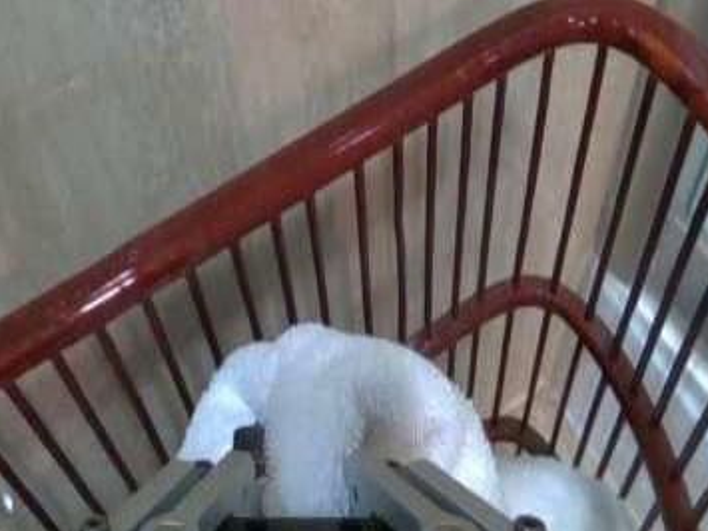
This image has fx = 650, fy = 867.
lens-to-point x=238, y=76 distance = 25.8 centimeters
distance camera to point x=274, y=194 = 23.5 centimeters
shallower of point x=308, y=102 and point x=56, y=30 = Point x=56, y=30
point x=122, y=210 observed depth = 26.5 centimeters
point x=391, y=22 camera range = 28.3 centimeters
